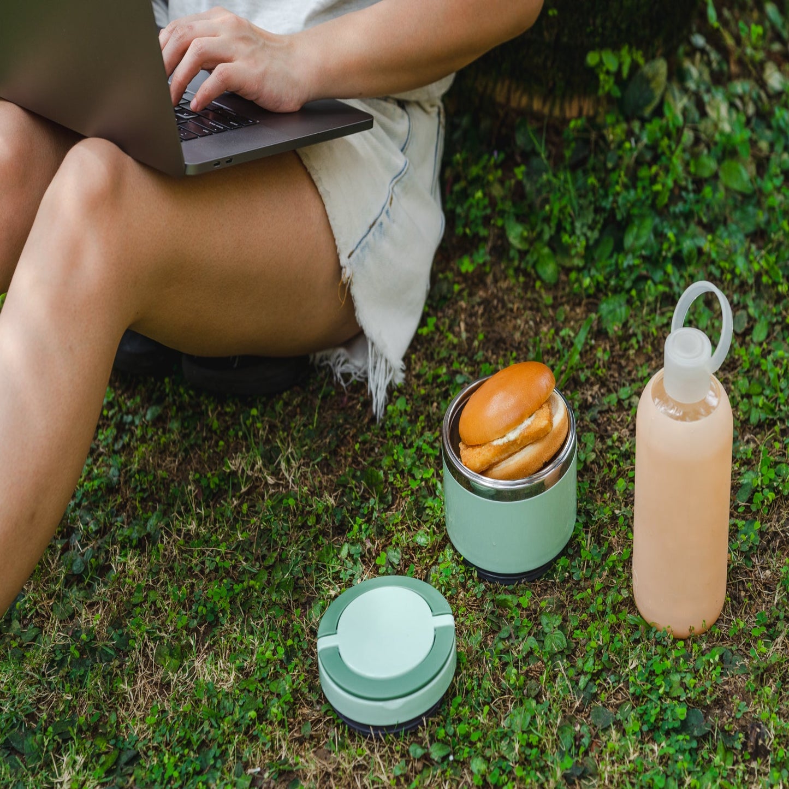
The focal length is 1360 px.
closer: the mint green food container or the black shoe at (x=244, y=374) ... mint green food container
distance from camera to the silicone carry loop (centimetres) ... 95.1
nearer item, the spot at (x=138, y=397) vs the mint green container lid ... mint green container lid
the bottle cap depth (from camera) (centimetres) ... 92.9
